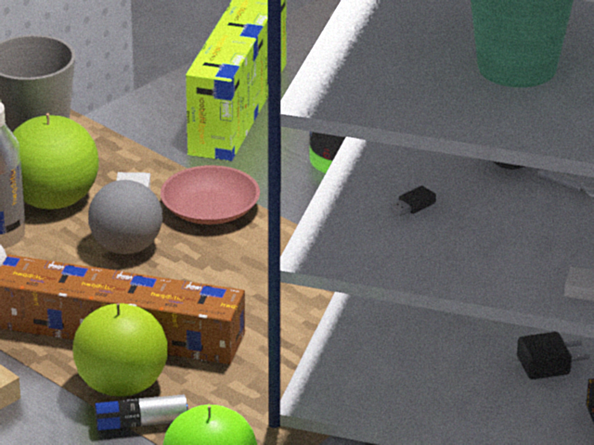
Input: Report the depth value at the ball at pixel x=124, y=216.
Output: 2.03 m
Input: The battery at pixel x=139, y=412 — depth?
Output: 1.86 m
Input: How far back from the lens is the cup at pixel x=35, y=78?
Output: 2.13 m
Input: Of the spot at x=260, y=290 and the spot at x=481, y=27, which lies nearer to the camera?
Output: the spot at x=481, y=27
